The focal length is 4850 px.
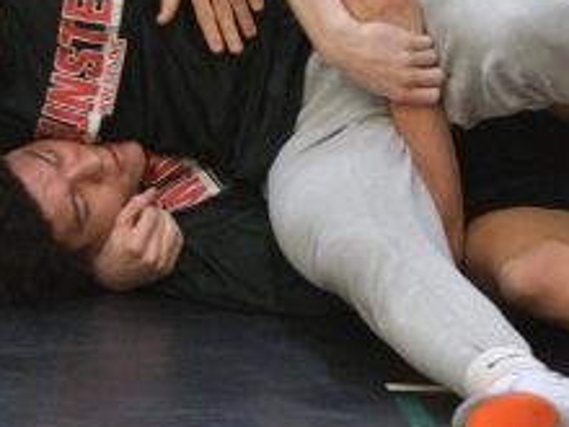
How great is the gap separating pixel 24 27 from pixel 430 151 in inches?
24.5

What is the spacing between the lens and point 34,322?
6578 mm

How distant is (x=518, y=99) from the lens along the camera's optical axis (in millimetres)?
6414

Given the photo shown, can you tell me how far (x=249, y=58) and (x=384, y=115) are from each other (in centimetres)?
35

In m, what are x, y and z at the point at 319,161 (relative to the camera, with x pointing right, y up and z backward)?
(0.05, 0.07, -6.39)

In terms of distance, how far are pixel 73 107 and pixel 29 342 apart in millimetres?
358

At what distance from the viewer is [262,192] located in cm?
672

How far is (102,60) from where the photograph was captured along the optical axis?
6653mm

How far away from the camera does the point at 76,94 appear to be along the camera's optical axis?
662cm

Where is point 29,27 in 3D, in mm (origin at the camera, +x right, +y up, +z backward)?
(-349, 255, -6651)

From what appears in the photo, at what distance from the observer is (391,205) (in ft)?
20.1

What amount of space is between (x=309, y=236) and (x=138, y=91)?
0.54 meters

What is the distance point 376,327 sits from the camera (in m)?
6.06

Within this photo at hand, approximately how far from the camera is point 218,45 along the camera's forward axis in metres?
6.69

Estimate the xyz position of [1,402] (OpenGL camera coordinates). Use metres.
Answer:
(-0.35, -0.24, -6.07)

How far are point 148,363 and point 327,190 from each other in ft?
1.11

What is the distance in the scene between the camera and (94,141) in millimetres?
6629

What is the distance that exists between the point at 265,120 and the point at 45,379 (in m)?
0.64
